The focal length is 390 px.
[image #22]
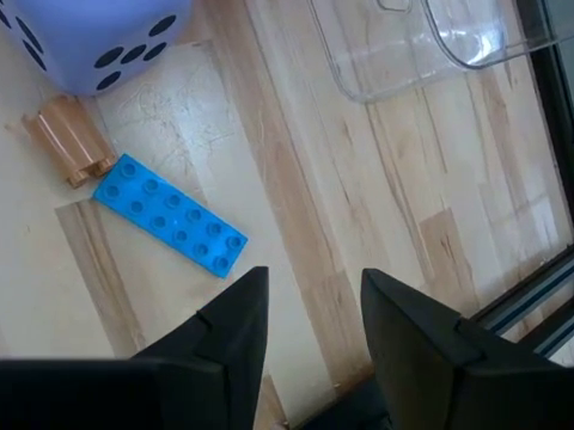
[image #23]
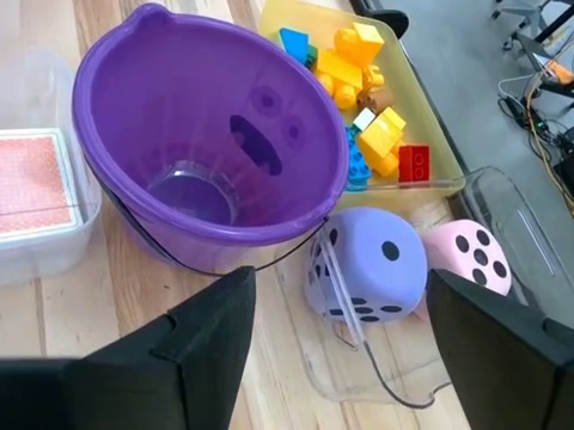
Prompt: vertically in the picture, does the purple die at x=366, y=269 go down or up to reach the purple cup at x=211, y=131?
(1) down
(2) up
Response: 2

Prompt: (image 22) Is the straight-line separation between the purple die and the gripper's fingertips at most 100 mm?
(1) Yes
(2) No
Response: 2

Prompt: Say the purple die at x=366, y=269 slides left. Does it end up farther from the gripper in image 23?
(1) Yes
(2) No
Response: 2

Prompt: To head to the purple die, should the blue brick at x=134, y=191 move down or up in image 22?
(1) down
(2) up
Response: 2

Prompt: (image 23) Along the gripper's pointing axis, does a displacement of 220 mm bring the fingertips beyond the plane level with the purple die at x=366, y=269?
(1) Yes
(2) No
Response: 1

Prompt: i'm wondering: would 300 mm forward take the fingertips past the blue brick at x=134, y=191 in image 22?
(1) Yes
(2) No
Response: 1

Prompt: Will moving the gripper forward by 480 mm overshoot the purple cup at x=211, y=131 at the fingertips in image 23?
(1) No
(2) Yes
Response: 2

